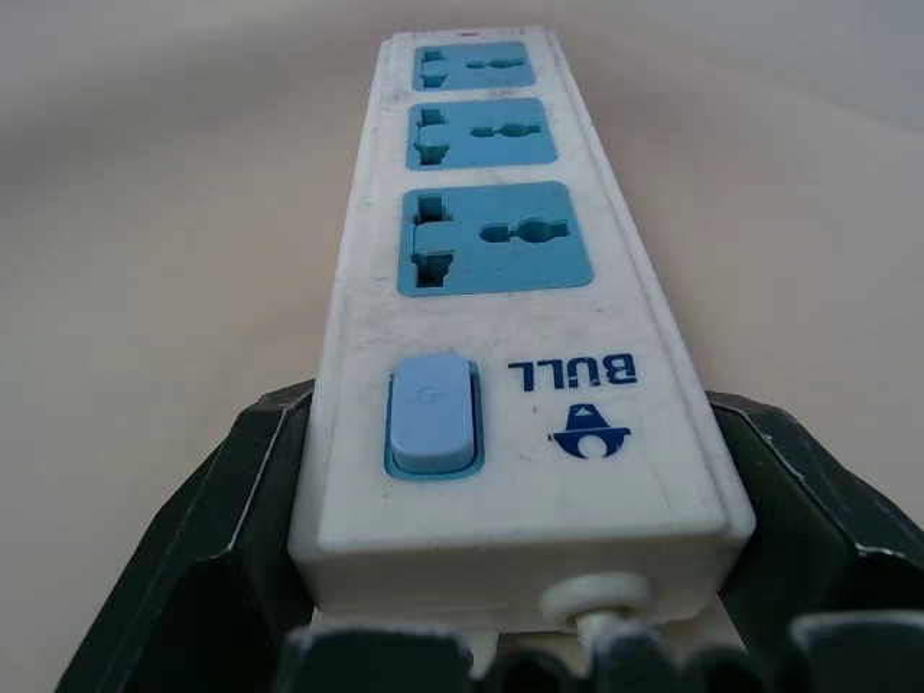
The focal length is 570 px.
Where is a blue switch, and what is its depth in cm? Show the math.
Position in the image: (430, 417)
Opposite edges: (390, 414), (474, 414)
Apparent size = 474 - 390 = 84 px
Real size ≈ 1.1 cm
Depth = focal length * real size / apparent size = 570 * 1.1 / 84 = 7.5 cm
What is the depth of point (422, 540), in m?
0.06
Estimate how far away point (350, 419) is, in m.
0.08
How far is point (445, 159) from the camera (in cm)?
12.3
